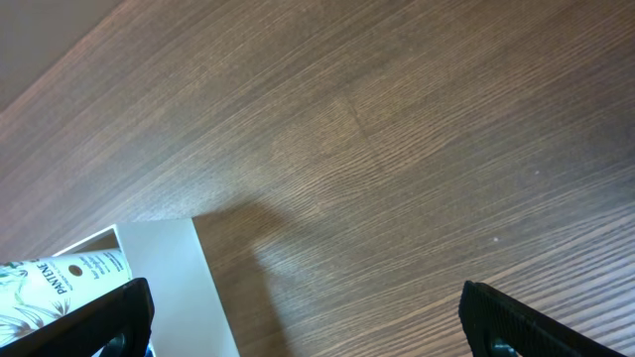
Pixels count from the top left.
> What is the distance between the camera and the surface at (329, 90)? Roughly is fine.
Close to 34 centimeters.
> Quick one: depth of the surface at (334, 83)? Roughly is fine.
It's about 34 centimeters away.
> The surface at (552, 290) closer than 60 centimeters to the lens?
Yes
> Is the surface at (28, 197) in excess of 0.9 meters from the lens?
No
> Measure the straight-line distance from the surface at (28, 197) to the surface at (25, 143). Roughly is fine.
~8 centimeters
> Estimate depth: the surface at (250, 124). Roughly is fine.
It's 36 centimeters away.
